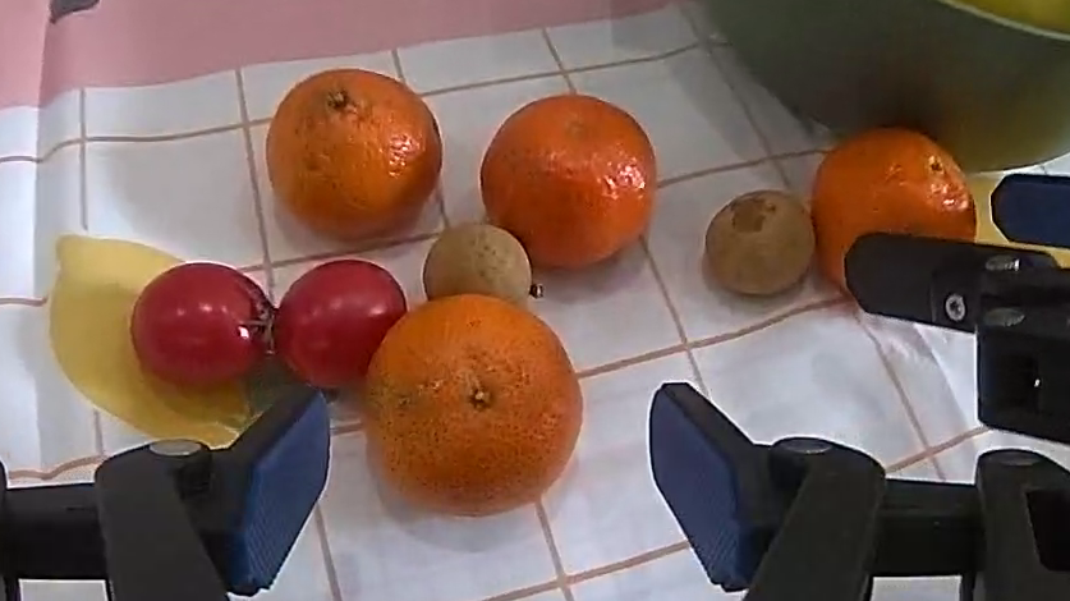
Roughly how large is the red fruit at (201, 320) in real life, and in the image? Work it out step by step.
True size ≈ 2.9 cm
Edge pixels: (192, 388), (209, 263)
Size in the image = √((209 - 192)² + (388 - 263)²) = 126 px
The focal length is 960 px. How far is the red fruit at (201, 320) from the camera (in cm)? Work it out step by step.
Distance from the camera = focal length × true size / size in the image = 960 × 2.9 / 126 = 22.1 cm
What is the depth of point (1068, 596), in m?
0.063
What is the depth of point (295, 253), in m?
0.250
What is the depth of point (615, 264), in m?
0.252
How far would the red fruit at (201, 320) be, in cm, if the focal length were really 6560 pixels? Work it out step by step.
Distance from the camera = focal length × true size / size in the image = 6560 × 2.9 / 126 = 151.0 cm
